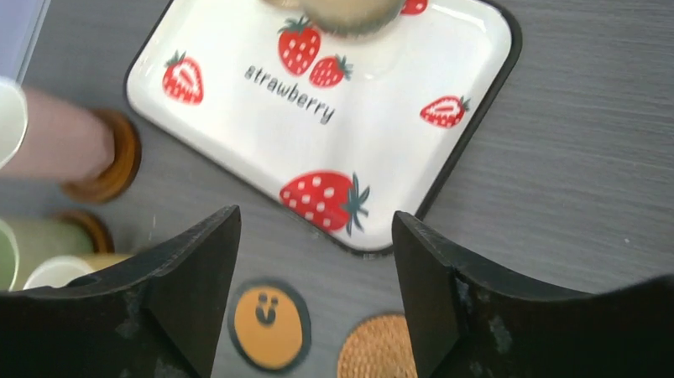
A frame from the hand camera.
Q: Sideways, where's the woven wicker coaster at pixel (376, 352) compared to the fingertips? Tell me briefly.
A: Best guess: 0.053 m to the right.
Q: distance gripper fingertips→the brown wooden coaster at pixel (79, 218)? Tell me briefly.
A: approx 0.361 m
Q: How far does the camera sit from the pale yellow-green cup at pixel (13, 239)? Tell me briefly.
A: Roughly 0.308 m.
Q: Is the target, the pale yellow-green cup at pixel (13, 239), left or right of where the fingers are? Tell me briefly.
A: Left.
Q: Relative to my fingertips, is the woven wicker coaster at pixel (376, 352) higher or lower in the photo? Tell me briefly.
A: The woven wicker coaster at pixel (376, 352) is lower in the photo.
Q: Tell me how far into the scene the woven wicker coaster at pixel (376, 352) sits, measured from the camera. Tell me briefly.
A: The depth is 0.321 m.
